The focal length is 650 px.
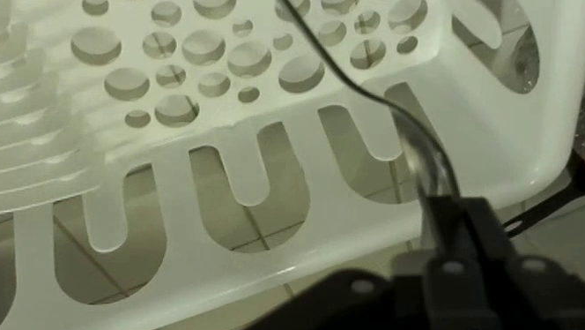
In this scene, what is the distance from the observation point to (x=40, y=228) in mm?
371

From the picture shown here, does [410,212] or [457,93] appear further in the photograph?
[457,93]

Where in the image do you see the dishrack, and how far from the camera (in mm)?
(200, 283), 335 mm

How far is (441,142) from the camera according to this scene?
0.367 metres

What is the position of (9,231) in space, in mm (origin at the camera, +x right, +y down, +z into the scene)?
(-177, 42, 423)

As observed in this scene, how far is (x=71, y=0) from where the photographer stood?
0.315 metres

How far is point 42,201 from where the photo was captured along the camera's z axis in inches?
14.35

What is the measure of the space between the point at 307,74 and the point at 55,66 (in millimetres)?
138

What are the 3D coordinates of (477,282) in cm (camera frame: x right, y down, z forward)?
(3.5, 2.3, 12.1)

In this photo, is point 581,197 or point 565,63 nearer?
point 565,63

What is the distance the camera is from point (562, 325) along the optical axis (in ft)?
0.326

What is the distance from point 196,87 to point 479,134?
0.537 ft

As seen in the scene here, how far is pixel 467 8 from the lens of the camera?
0.341 metres

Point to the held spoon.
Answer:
(341,71)

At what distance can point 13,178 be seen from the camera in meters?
0.353

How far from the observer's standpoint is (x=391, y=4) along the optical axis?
14.33 inches

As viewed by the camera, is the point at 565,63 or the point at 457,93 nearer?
the point at 565,63

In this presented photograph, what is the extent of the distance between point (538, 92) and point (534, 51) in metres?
0.030

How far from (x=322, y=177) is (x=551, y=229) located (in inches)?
13.42
